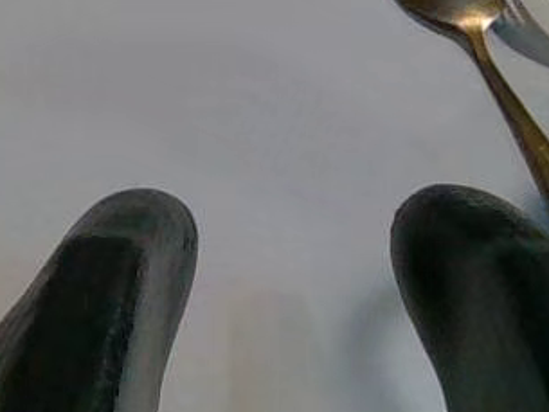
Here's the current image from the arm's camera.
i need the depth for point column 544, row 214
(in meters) 0.215 m
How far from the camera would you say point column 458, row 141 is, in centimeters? 22.8 cm
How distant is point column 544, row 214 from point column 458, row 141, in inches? 1.3 in
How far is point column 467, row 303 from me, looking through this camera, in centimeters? 8.4 cm
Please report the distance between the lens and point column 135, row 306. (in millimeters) 72 mm
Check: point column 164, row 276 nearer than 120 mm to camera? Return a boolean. True
